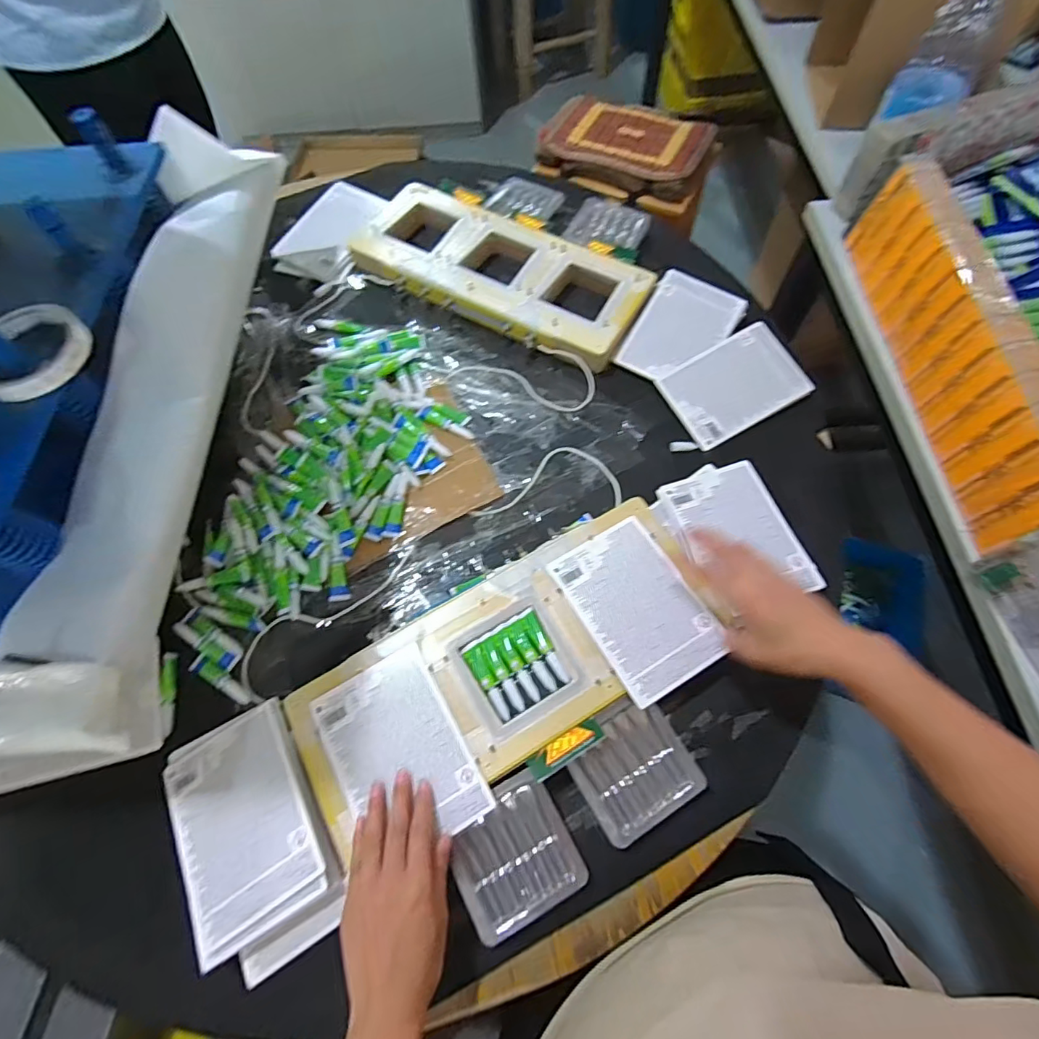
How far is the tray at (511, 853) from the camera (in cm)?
46.6
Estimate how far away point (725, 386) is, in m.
0.668
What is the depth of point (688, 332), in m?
0.695
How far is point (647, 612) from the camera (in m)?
0.529
